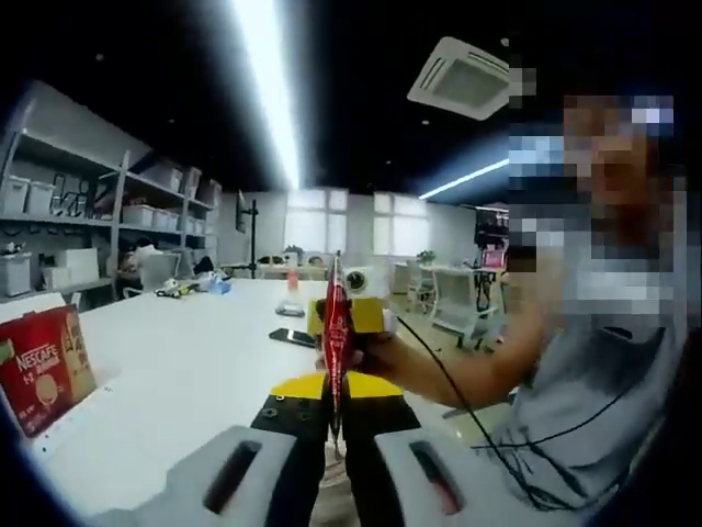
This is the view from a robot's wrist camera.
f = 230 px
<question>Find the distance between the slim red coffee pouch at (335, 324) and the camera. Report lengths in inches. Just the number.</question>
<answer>5.1</answer>
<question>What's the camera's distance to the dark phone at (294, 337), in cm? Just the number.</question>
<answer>63.7</answer>
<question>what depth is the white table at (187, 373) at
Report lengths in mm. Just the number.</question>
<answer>361</answer>
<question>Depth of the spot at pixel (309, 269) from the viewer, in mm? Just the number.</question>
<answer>3283</answer>
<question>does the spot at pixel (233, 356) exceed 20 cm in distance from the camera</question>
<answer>Yes</answer>
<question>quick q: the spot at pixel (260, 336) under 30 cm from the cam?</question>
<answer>No</answer>
